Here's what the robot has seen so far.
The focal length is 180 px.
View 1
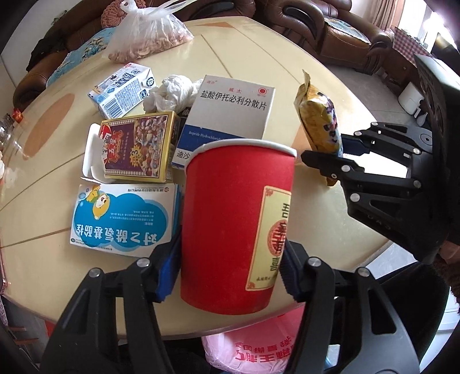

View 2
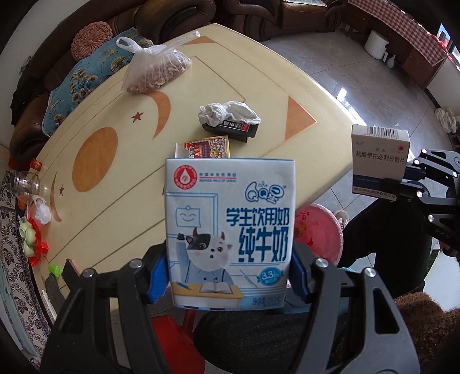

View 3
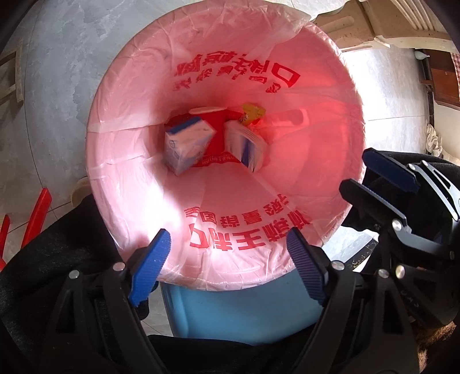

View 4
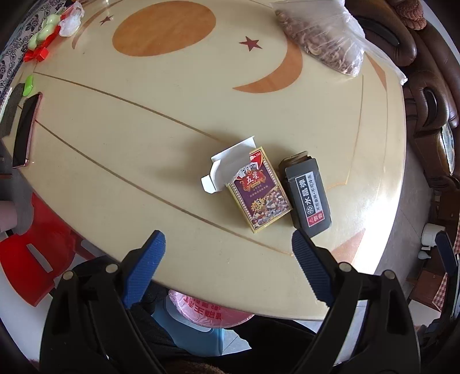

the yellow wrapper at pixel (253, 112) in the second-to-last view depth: 29.0 cm
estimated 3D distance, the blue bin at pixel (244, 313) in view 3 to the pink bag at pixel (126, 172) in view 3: 24.6 cm
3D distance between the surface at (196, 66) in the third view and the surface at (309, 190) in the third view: 20.6 cm
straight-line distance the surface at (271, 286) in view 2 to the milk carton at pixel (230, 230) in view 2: 3.9 cm
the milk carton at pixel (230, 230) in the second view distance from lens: 7.9 cm
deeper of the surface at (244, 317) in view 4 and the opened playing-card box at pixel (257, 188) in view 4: the surface at (244, 317) in view 4
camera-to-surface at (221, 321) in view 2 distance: 26.7 cm
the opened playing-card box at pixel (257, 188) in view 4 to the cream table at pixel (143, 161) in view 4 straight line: 14.9 cm
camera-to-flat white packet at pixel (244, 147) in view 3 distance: 31.0 cm
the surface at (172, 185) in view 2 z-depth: 7.9 cm
